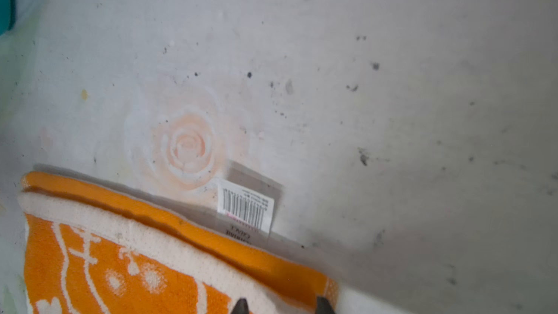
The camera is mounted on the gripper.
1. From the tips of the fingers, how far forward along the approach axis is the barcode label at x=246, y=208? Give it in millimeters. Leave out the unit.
38
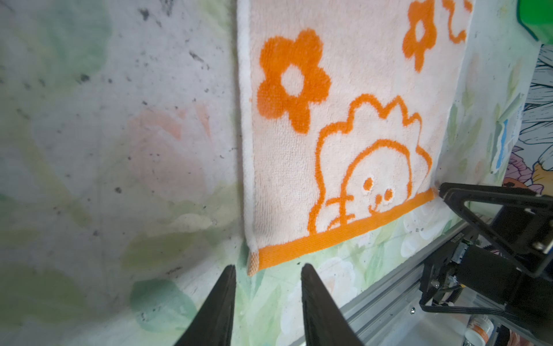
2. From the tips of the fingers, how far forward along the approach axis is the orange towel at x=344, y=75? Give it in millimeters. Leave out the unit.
78
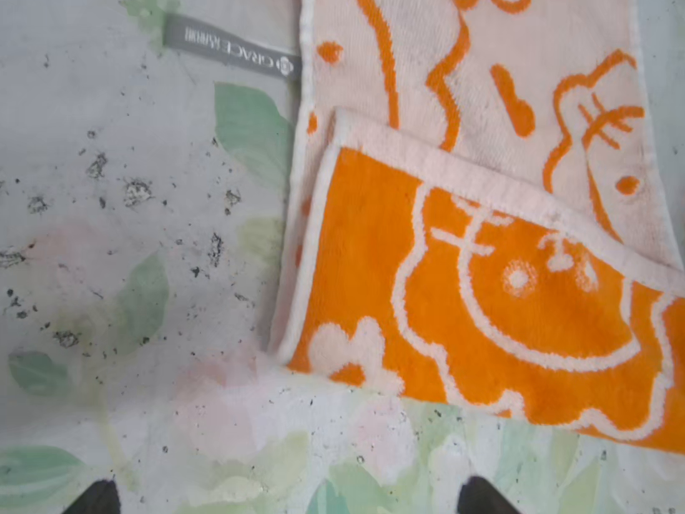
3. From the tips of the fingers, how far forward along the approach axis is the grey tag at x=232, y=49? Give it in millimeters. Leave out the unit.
135
